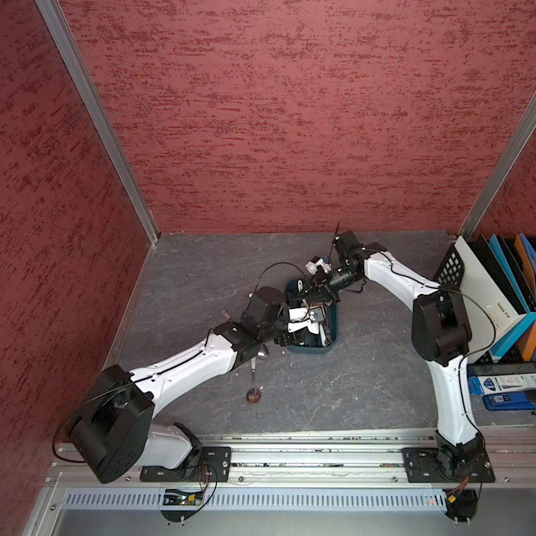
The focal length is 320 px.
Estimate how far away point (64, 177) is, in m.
0.783
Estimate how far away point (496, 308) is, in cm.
71.2
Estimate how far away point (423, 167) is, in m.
1.038
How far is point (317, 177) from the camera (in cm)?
106.3
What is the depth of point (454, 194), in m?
1.127
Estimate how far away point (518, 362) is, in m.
0.845
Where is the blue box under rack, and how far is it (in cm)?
(500, 392), 84.5 cm
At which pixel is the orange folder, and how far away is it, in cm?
(529, 350), 81.0 cm
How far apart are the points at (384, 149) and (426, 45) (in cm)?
27.9
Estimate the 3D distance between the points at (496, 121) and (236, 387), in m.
1.049
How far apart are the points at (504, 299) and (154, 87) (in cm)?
99.3
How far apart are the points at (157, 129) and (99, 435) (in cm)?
82.0
